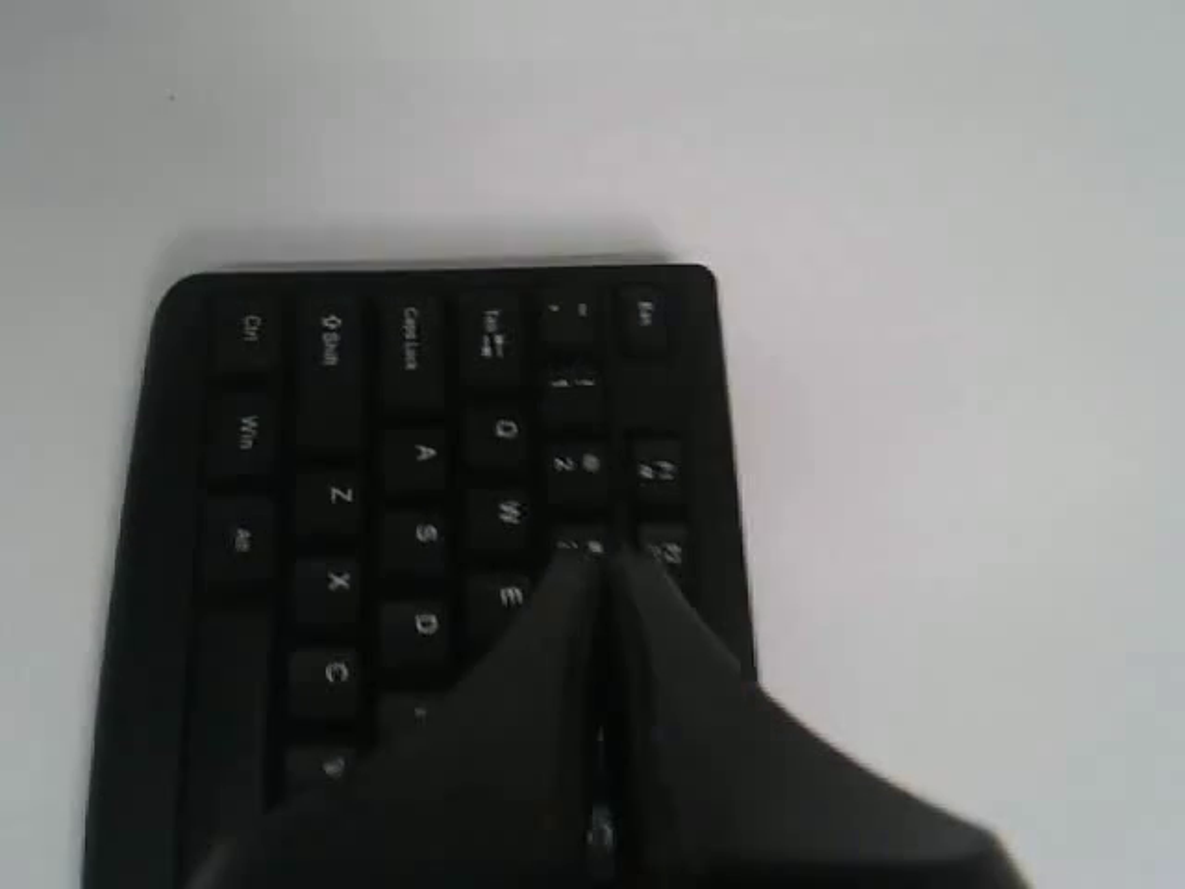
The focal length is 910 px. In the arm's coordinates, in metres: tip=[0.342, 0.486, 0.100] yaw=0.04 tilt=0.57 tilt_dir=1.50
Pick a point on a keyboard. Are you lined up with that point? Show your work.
Keyboard: pixel (373, 449)
Where the gripper would land: (558, 634)
Error right in the picture: about -0.044 m
Error up in the picture: about 0.042 m
Picture right, in the arm's axes = (cos(yaw), sin(yaw)) = (cos(0.04), sin(0.04)) = (0.999, 0.040)
Picture up, in the arm's axes = (-sin(yaw), cos(yaw)) = (-0.040, 0.999)
Move = error right * picture right + error up * picture up = -0.044 * (0.999, 0.040) + 0.042 * (-0.040, 0.999) = (-0.046, 0.040) m
Goal = tip + move = (0.342, 0.486) + (-0.046, 0.040) = (0.296, 0.526) m
Length of the move = sqrt((-0.046)^2 + 0.040^2) = 0.061 m
Lined up (within 0.02 m)? 0.061 >= 0.02, so no
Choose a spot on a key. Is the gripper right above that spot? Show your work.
Key: pixel (323, 675)
Where the gripper would land: (558, 634)
Error right in the picture: about -0.051 m
Error up in the picture: about -0.008 m
Picture right, in the arm's axes = (cos(yaw), sin(yaw)) = (cos(0.04), sin(0.04)) = (0.999, 0.040)
Picture up, in the arm's axes = (-sin(yaw), cos(yaw)) = (-0.040, 0.999)
Move = error right * picture right + error up * picture up = -0.051 * (0.999, 0.040) + (-0.008) * (-0.040, 0.999) = (-0.051, -0.010) m
Goal = tip + move = (0.342, 0.486) + (-0.051, -0.010) = (0.291, 0.476) m
Length of the move = sqrt((-0.051)^2 + (-0.010)^2) = 0.052 m
Lined up (within 0.02 m)? 0.052 >= 0.02, so no
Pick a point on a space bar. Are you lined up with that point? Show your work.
Space bar: pixel (224, 791)
Where the gripper would land: (558, 634)
Error right in the picture: about -0.069 m
Error up in the picture: about -0.031 m
Picture right, in the arm's axes = (cos(yaw), sin(yaw)) = (cos(0.04), sin(0.04)) = (0.999, 0.040)
Picture up, in the arm's axes = (-sin(yaw), cos(yaw)) = (-0.040, 0.999)
Move = error right * picture right + error up * picture up = -0.069 * (0.999, 0.040) + (-0.031) * (-0.040, 0.999) = (-0.068, -0.034) m
Goal = tip + move = (0.342, 0.486) + (-0.068, -0.034) = (0.274, 0.452) m
Length of the move = sqrt((-0.068)^2 + (-0.034)^2) = 0.076 m
Lined up (within 0.02 m)? 0.076 >= 0.02, so no
